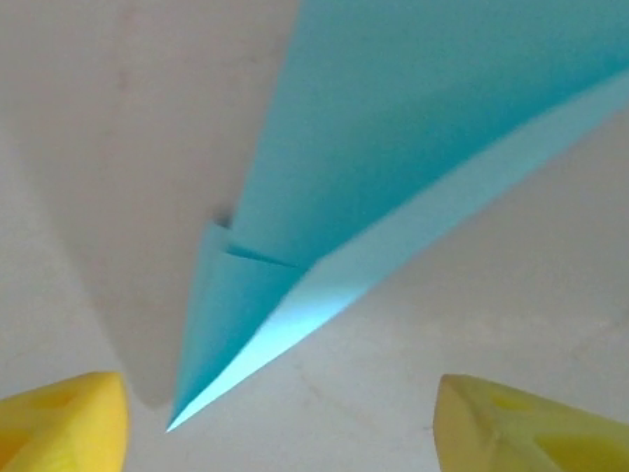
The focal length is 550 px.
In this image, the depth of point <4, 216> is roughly 0.20m.
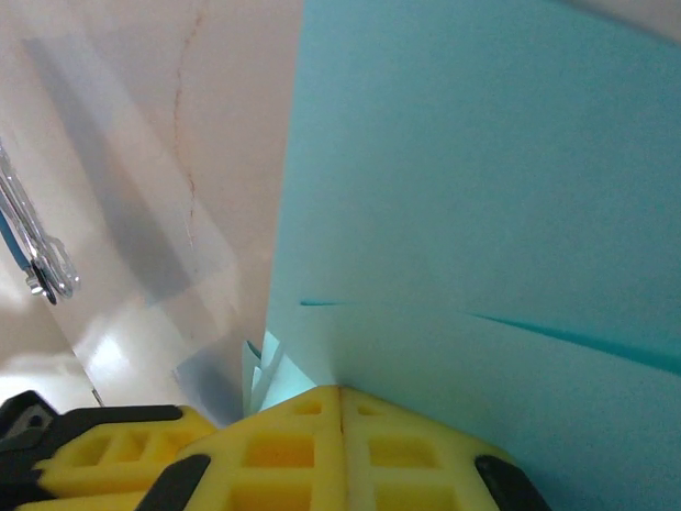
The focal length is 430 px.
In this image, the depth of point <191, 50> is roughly 0.08m.
